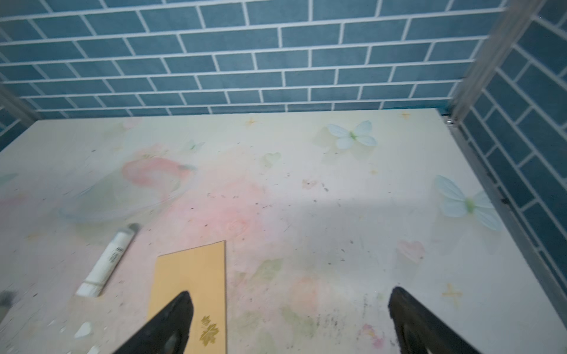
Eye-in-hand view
Please say whether the white glue stick seen at column 91, row 286 lies to the right of the robot's hand. No
What forward advance puts the fingertips level with the white glue stick seen at column 91, row 286? Measure in inches. Round it. 6
